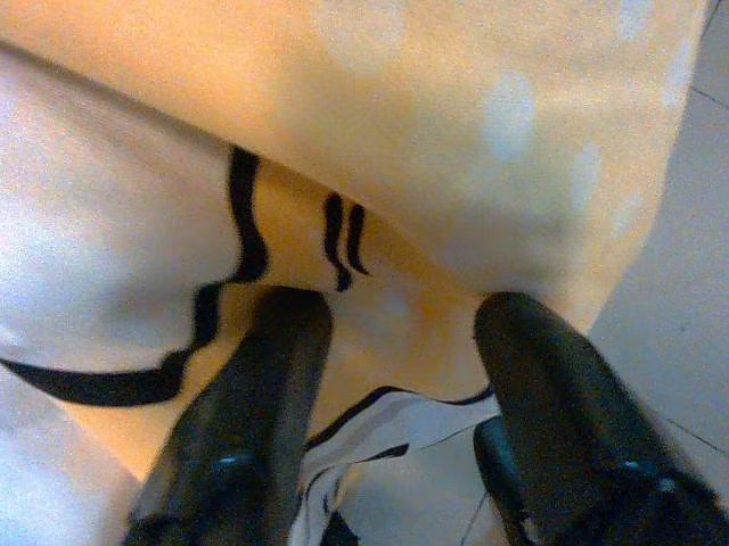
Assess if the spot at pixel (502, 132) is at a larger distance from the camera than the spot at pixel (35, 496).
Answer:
No.
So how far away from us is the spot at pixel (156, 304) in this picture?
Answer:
~7.4cm.
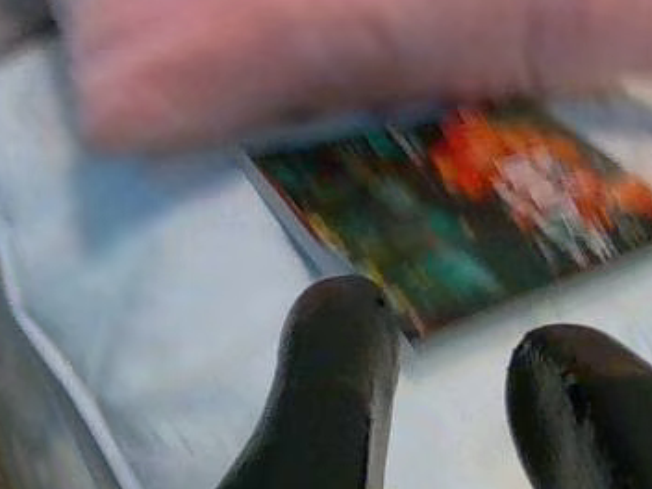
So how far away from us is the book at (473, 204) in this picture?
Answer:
~37.3cm.
